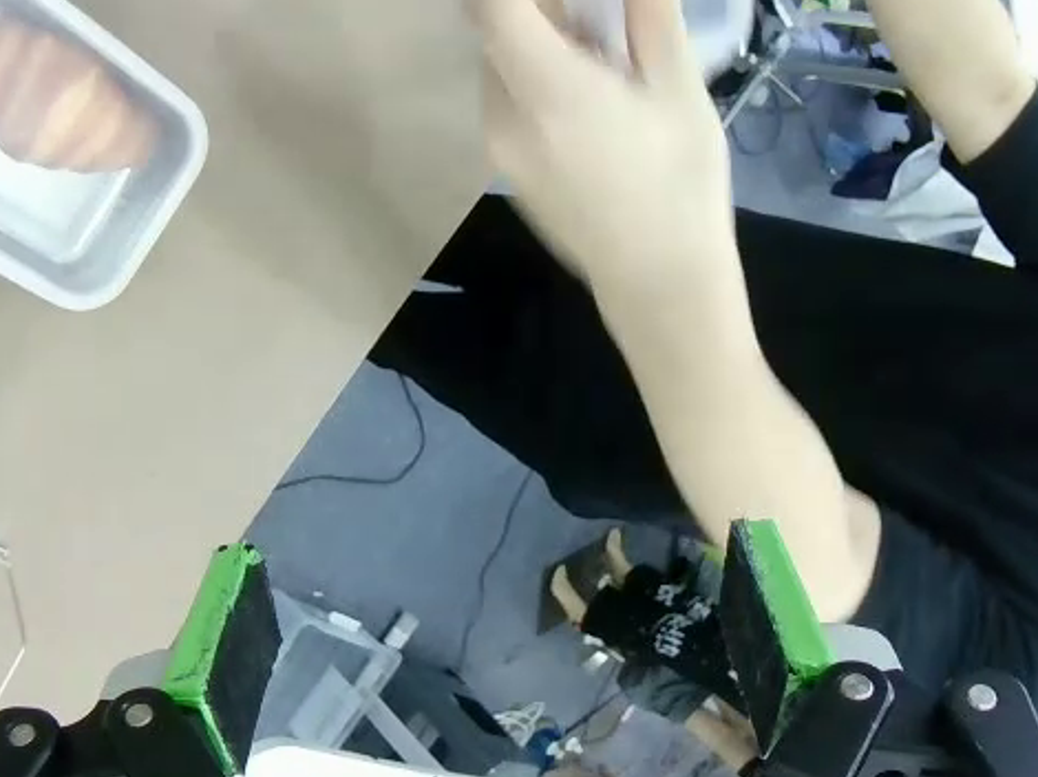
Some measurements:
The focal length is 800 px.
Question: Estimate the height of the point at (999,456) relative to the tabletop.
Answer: approximately 40.2 cm

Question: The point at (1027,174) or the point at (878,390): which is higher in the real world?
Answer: the point at (1027,174)

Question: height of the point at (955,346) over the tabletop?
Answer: approximately 33.7 cm

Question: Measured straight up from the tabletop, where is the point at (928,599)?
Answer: approximately 40.6 cm

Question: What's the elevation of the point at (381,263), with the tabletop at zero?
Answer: approximately 0.0 cm

